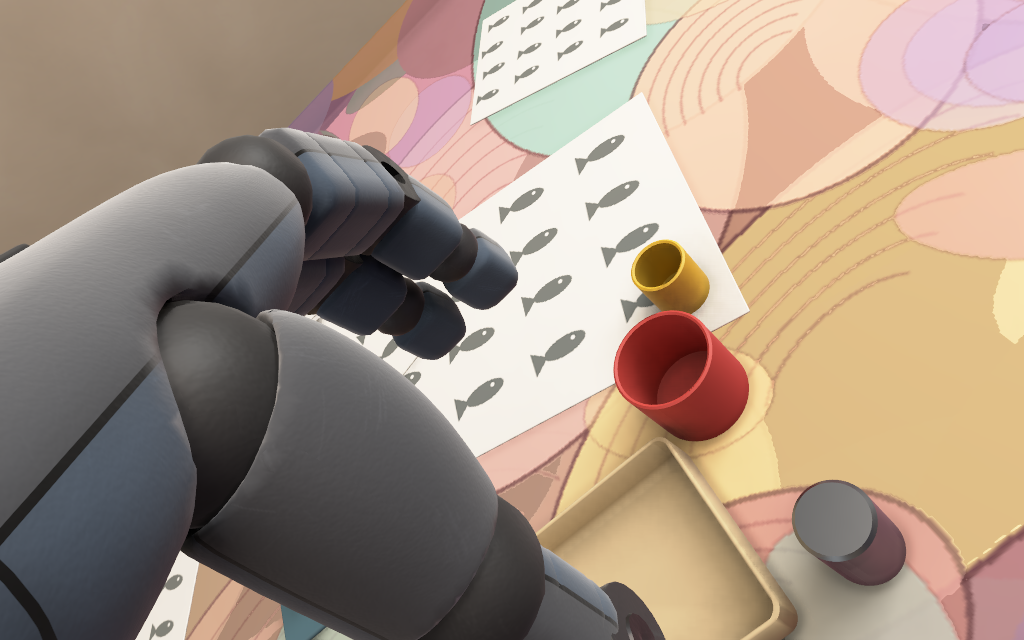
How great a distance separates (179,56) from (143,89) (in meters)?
0.10

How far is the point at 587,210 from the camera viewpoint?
65.0 centimetres

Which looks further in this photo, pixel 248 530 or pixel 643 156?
pixel 643 156

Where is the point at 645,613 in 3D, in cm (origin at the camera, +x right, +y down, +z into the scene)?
(2.0, 4.5, 11.2)

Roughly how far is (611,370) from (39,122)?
4.513 ft

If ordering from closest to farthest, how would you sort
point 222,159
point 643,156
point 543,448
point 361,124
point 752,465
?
point 222,159, point 752,465, point 543,448, point 643,156, point 361,124

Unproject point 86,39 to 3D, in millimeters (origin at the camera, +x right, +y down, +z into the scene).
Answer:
(-787, -519, 1358)

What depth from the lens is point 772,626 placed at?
38.1 centimetres

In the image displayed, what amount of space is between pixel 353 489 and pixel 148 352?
23 mm

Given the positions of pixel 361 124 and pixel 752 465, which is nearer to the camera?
pixel 752 465

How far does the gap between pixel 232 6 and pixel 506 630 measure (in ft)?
5.13

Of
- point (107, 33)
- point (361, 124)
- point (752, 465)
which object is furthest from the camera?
point (107, 33)

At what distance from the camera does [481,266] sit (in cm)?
17.2

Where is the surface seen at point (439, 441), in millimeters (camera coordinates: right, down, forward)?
(-8, 14, 82)

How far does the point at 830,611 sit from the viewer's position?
0.40 metres

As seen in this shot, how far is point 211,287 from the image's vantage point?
7.8cm

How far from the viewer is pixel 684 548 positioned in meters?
0.46

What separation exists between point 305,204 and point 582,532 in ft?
1.41

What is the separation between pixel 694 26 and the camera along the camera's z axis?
2.219ft

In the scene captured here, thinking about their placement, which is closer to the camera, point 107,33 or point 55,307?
point 55,307

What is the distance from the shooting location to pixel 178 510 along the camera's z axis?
0.06 meters

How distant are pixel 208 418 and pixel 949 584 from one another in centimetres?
41.2

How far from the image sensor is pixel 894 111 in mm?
511
